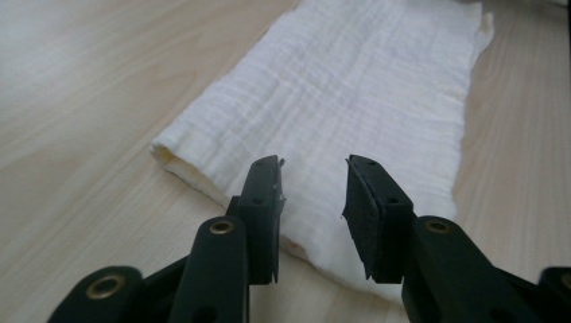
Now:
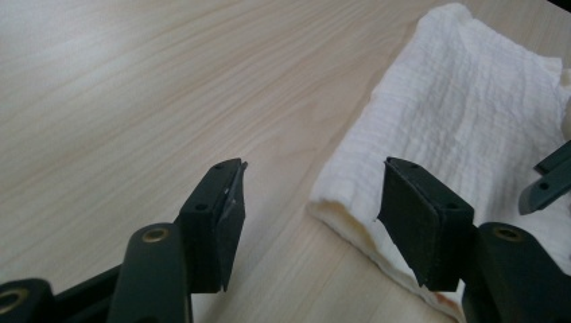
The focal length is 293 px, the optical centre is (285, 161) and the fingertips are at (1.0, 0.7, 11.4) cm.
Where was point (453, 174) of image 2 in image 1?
[331, 116]
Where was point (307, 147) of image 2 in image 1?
[187, 71]
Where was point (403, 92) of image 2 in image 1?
[280, 37]
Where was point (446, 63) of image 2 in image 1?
[343, 10]
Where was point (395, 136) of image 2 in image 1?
[258, 79]
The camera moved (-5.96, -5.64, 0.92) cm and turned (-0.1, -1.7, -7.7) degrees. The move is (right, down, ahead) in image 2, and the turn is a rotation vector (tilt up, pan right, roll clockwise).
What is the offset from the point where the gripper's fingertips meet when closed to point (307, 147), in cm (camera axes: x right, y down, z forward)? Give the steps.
Same point in image 1: (187, 71)
Lens distortion: small
With the camera's turn undone = (187, 71) rotated by (0.1, 1.7, 7.7) degrees = (209, 60)
Shift in x = 209 − 307 = -98 px
Pixels from centre = 209 − 285 = -76 px
Depth = (focal length × move right − pixels from centre × move ahead) / shift = (293 × (-5.96) − (-76) × 0.92) / (-98) = (-1746.28 − (-69.92)) / (-98) = -1676.36 / (-98) = 17.1 cm
Right of the camera = (x − centre x) × depth / focal length = (307 − 285) × 17.1 / 293 = 1.3 cm
Down from the camera = (y − centre y) × depth / focal length = (147 − 161) × 17.1 / 293 = -0.8 cm
Offset = (right, down, depth) − fingertips = (1.3, -0.8, 17.1) − (1.0, 0.7, 11.4) = (0.3, -1.5, 5.7) cm
Is that point where the fingertips would close? no
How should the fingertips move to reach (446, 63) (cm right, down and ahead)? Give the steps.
Same point in image 1: (343, 10)
Lens distortion: small
With the camera's turn undone = (343, 10) rotated by (0.1, 1.7, 7.7) degrees = (372, 18)
Shift in x = 372 − 446 = -74 px
Pixels from centre = 372 − 285 = 87 px
Depth = (focal length × move right − pixels from centre × move ahead) / shift = (293 × (-5.96) − 87 × 0.92) / (-74) = (-1746.28 − 80.04) / (-74) = -1826.32 / (-74) = 24.7 cm
Right of the camera = (x − centre x) × depth / focal length = (446 − 285) × 24.7 / 293 = 13.6 cm
Down from the camera = (y − centre y) × depth / focal length = (63 − 161) × 24.7 / 293 = -8.3 cm
Offset = (right, down, depth) − fingertips = (13.6, -8.3, 24.7) − (1.0, 0.7, 11.4) = (12.6, -9.0, 13.3) cm
Is that point where the fingertips would close? no
